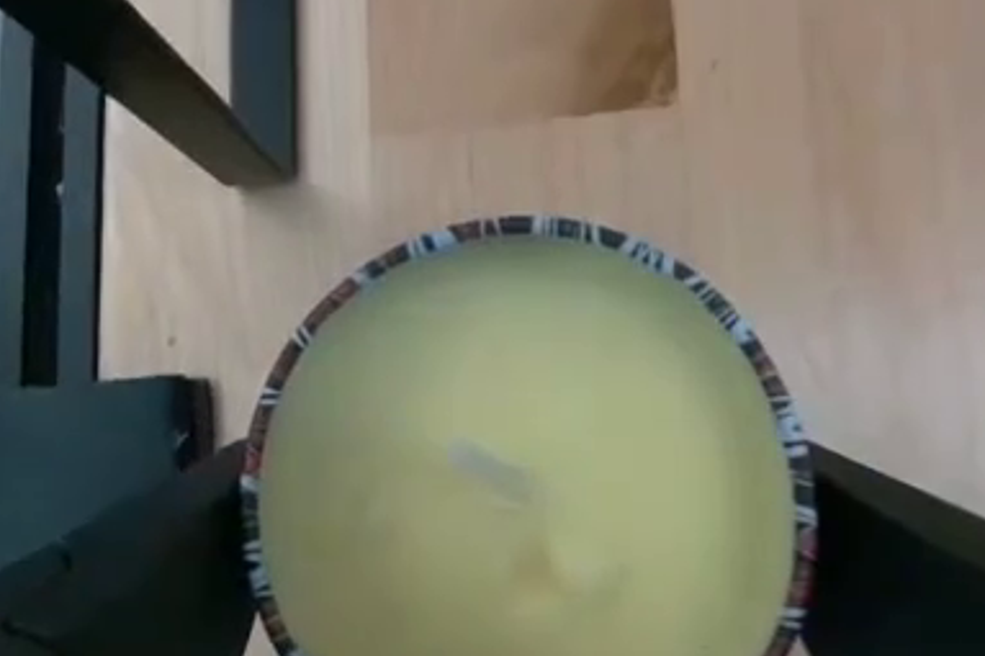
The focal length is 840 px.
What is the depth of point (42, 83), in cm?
14.2
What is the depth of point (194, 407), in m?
0.125
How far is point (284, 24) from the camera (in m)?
0.133
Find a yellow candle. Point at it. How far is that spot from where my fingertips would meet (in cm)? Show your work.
Where the fingertips would meet: at (512, 474), depth: about 10.9 cm
Yellow candle: at (520, 490), depth: about 8.7 cm
Forward = object depth - fingertip depth = 8.7 - 10.9 = -2.2 cm
Right of the fingertips: about -0.1 cm
Down from the fingertips: about -0.2 cm
Straight-line distance = sqrt(forward^2 + right^2 + down^2) = sqrt((-2.2)^2 + (-0.1)^2 + (-0.2)^2) = 2.2 cm
